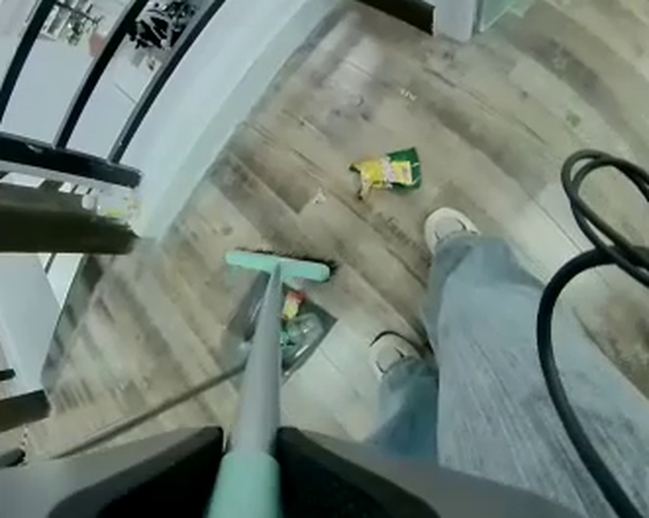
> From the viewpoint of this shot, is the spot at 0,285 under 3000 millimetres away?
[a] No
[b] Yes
b
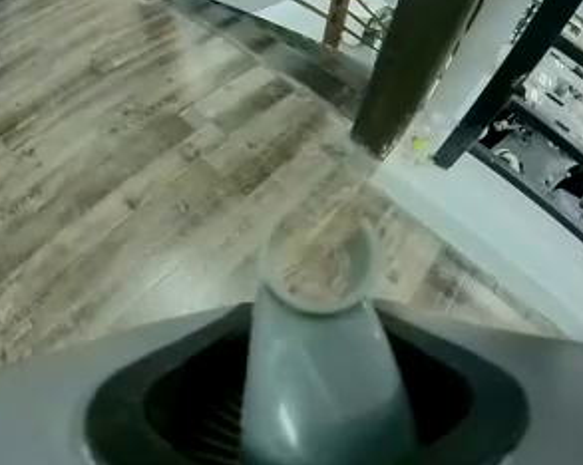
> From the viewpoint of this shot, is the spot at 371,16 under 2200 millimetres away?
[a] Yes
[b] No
b
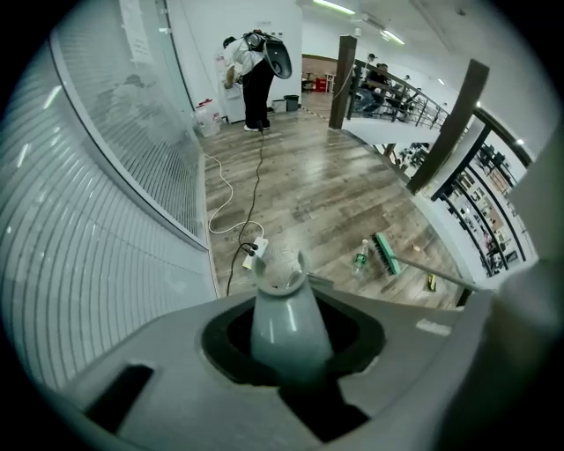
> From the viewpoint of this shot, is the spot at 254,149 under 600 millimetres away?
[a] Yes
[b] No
b
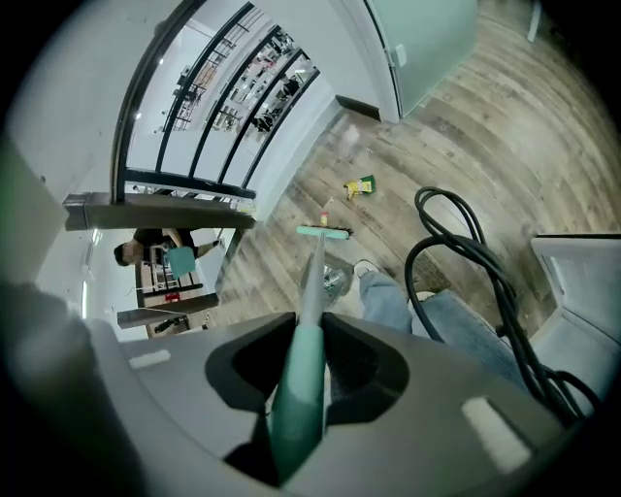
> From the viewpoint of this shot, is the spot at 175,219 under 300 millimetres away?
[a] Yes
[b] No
b
